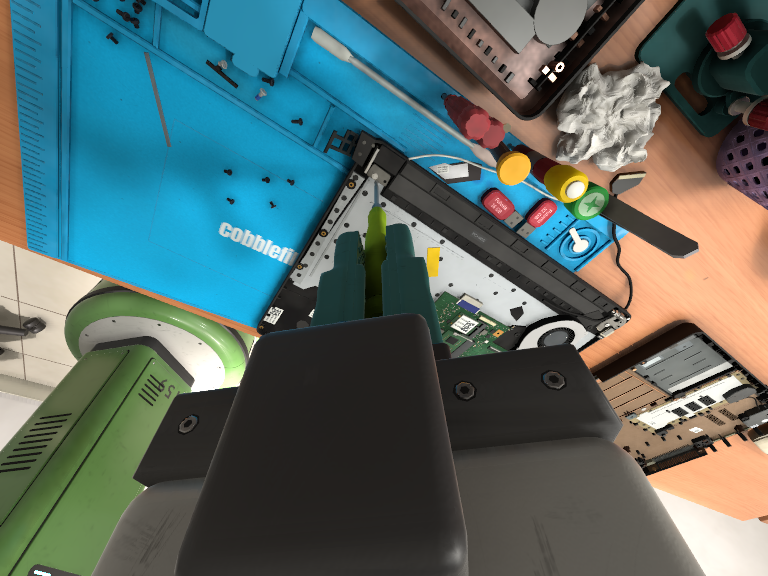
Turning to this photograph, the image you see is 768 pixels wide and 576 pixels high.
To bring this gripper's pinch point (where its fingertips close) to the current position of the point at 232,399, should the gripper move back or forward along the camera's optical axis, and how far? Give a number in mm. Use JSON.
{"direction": "back", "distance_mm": 82}

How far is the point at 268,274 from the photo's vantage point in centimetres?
30.6

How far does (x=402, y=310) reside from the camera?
10.2cm

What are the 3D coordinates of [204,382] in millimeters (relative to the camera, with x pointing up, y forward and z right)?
(-240, 827, -455)

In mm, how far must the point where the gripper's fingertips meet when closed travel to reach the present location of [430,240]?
132

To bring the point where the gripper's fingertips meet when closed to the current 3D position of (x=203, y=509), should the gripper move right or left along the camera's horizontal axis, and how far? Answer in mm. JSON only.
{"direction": "left", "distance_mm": 18}

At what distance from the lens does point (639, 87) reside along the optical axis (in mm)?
200

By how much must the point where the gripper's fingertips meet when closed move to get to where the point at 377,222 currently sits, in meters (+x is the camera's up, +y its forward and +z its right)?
(0.018, 0.015, 0.000)

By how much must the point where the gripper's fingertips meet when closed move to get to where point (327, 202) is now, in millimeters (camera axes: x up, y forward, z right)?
(52, 105, -42)

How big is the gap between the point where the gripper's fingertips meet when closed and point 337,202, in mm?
114

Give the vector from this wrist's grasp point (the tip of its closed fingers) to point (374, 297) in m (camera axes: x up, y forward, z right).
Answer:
(-0.021, -0.033, -0.001)

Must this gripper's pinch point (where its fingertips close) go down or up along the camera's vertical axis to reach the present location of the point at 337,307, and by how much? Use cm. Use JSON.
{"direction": "down", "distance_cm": 2.4}

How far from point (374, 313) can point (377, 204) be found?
0.095m

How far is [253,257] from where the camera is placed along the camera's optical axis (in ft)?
0.963

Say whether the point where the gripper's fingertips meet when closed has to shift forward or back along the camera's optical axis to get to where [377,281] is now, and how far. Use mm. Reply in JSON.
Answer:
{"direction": "back", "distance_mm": 24}

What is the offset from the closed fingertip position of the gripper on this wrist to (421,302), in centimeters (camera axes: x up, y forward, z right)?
(-2.2, -5.4, 1.5)

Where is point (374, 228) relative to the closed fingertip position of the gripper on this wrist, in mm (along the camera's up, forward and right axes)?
(13, 9, -2)

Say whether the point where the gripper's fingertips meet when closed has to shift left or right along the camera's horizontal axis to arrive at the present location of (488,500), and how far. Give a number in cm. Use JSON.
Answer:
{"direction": "right", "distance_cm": 2.0}
